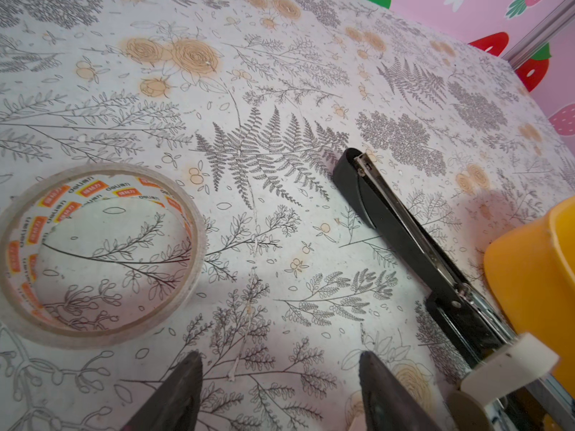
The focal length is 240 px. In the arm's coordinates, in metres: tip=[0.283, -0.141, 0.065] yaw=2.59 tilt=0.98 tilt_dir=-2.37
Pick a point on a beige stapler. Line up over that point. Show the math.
Beige stapler: at (507, 365)
Going straight down, the gripper lands at: (247, 363)
Offset right in the image ≈ 0.143 m
Offset up in the image ≈ -0.003 m
Image right, in the arm's axes = (cos(yaw), sin(yaw)) = (cos(2.59), sin(2.59)) = (-0.852, 0.524)
Image up, in the arm's axes = (-sin(yaw), cos(yaw)) = (-0.524, -0.852)
Move = offset right × image right + offset up × image up = 0.143 × (-0.852, 0.524) + (-0.003) × (-0.524, -0.852) = (-0.120, 0.077) m
Target = tip + move = (0.283, -0.141) + (-0.120, 0.077) = (0.163, -0.064) m
Length of the move = √((-0.120)² + 0.077²) = 0.143 m
Lined up before moving (within 0.02 m)? 0.143 ≥ 0.02, so no
